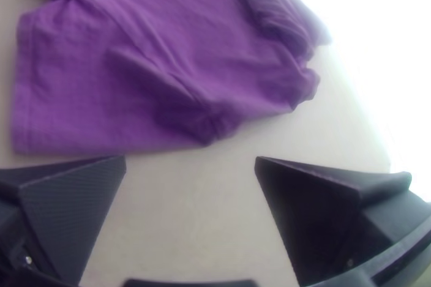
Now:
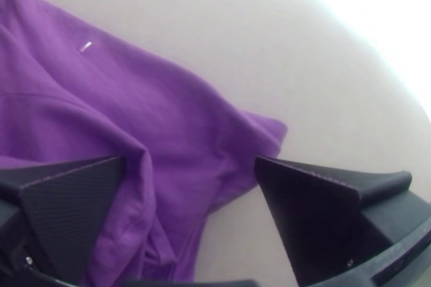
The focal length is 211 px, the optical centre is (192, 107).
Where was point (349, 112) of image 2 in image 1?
[340, 99]
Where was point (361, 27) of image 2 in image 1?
[352, 64]
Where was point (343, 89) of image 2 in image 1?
[338, 86]
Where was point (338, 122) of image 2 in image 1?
[335, 100]
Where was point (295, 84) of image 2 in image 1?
[317, 69]
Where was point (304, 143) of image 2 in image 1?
[320, 98]
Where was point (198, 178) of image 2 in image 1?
[287, 78]
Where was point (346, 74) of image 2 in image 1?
[340, 80]
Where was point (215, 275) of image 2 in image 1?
[276, 156]
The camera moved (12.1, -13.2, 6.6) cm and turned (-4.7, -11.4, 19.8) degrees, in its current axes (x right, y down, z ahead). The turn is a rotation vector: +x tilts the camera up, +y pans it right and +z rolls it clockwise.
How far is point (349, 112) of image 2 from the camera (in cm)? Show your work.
Same point in image 1: (340, 99)
Lens distortion: too large to triangulate
Estimated depth ≈ 16.2 cm
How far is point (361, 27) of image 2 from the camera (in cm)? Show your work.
Same point in image 1: (352, 64)
Lens distortion: too large to triangulate
Estimated depth ≈ 19.7 cm
